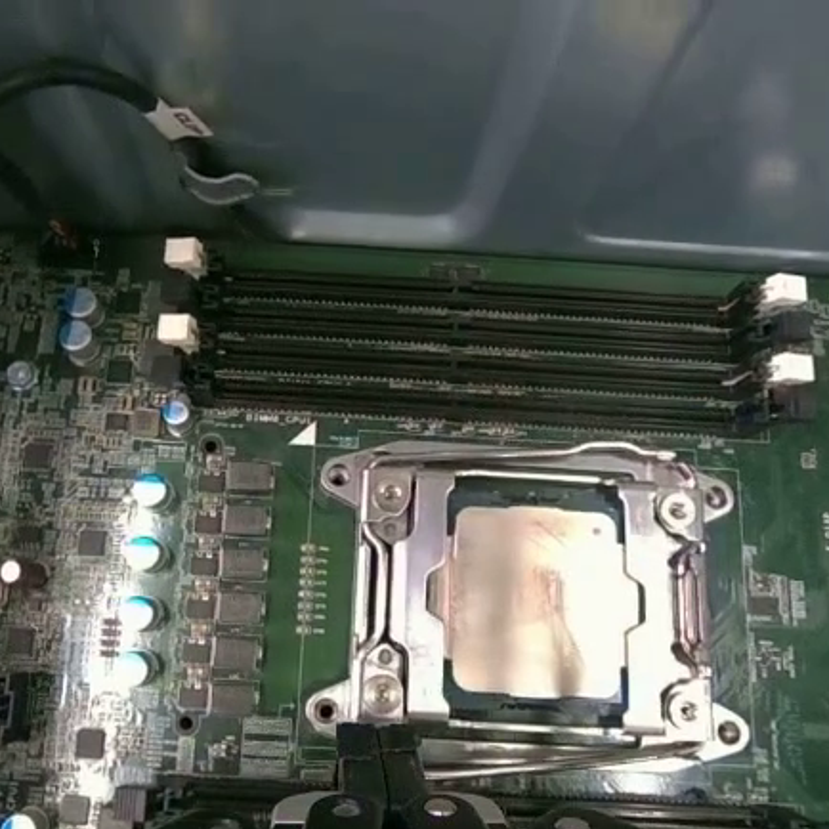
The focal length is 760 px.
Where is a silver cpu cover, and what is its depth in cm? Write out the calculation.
Pixel: (520, 600)
Opposite edges: (357, 583), (706, 604)
Apparent size = √((706 − 357)² + (604 − 583)²) = 350 px
Physical size ≈ 8.2 cm
Distance from the camera = focal length × physical size / apparent size = 760 × 8.2 / 350 = 17.8 cm
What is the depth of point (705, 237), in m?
0.192
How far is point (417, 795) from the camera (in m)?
0.123
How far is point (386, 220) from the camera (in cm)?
19.7
